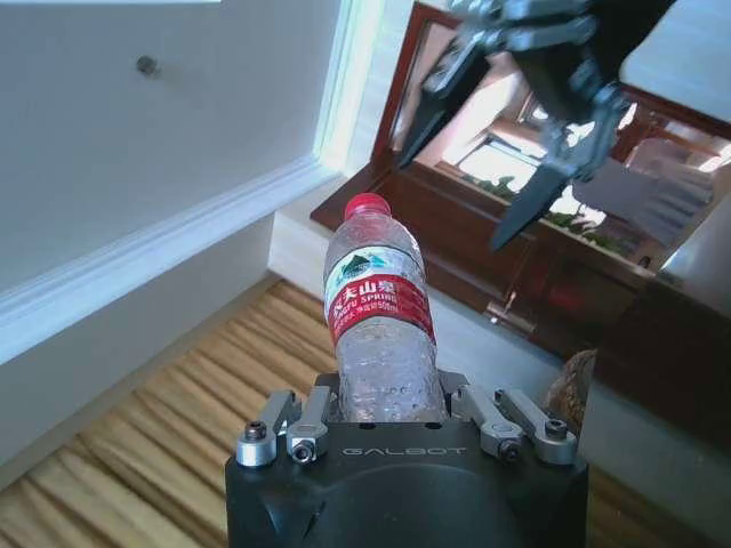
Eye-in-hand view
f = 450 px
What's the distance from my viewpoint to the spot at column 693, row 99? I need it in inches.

57.3 in

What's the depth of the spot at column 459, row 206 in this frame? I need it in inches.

77.7 in

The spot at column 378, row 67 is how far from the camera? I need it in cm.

197.0 cm

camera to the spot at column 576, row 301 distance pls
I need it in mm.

1850 mm

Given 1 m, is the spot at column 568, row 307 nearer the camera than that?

no

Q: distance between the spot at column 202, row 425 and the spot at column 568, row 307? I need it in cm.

162.2 cm

